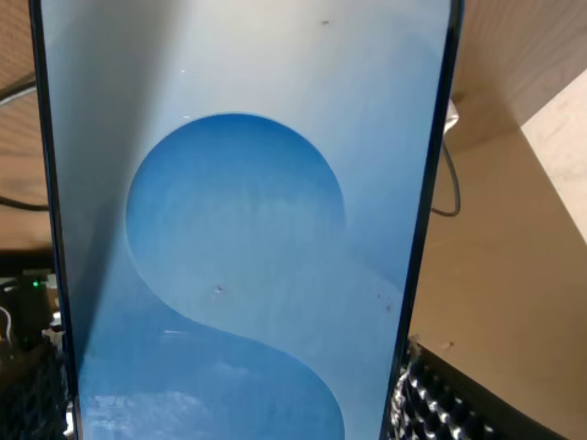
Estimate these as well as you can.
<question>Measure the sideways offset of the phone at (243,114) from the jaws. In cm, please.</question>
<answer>0.3cm to the right.</answer>
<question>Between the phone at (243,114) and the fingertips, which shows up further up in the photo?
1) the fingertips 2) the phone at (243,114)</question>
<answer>2)</answer>
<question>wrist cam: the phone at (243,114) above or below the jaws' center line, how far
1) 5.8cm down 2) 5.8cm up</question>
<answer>2)</answer>
